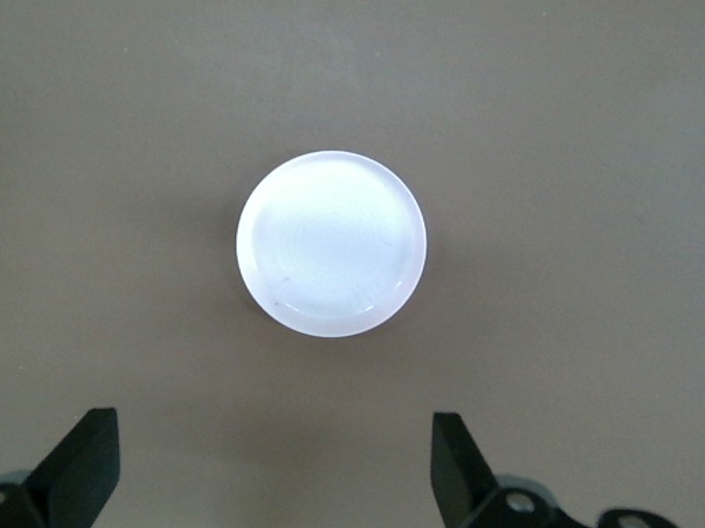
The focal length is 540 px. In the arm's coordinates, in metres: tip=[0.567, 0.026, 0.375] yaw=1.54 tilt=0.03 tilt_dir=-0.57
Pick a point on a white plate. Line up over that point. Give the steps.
White plate: at (332, 231)
Spot straight below the gripper: (307, 236)
Error right in the picture ≈ 0.025 m
Error up in the picture ≈ 0.005 m
Picture right, in the arm's axes = (cos(yaw), sin(yaw)) = (cos(1.54), sin(1.54)) = (0.031, 1.000)
Picture up, in the arm's axes = (-sin(yaw), cos(yaw)) = (-1.000, 0.031)
Move = error right × picture right + error up × picture up = 0.025 × (0.031, 1.000) + 0.005 × (-1.000, 0.031) = (-0.004, 0.025) m
New position = tip + move = (0.567, 0.026) + (-0.004, 0.025) = (0.563, 0.051) m
Distance to move = √((-0.004)² + 0.025²) = 0.025 m
Lined up already (within 0.02 m)? 0.025 ≥ 0.02, so no
